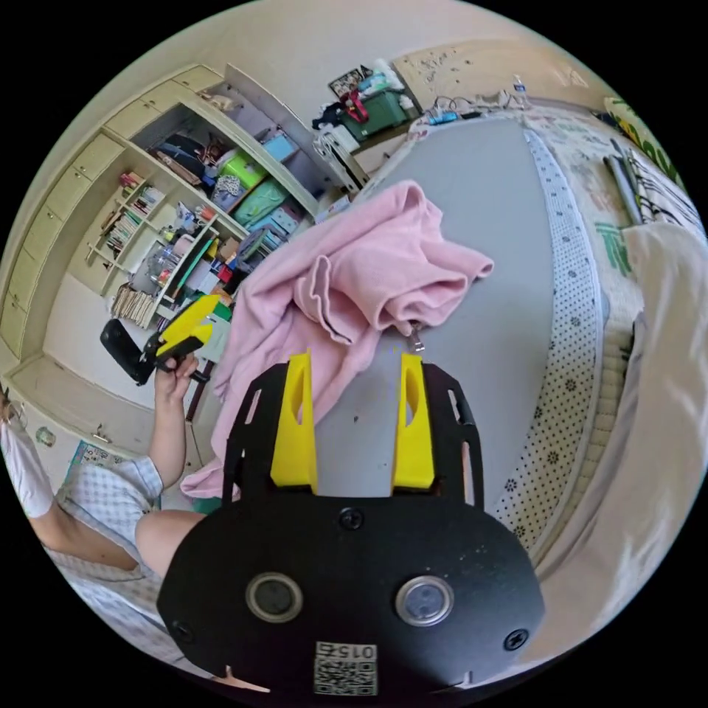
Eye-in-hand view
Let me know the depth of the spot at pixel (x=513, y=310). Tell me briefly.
Roughly 8.0 inches from the viewpoint.
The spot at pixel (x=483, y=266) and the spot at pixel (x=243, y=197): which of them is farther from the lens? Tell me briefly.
The more distant is the spot at pixel (x=243, y=197).
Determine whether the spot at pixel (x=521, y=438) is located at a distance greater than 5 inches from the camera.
yes
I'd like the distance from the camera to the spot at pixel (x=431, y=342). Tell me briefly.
About 10.0 inches from the camera.
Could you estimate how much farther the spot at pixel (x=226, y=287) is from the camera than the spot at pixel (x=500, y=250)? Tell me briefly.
76.7 inches.
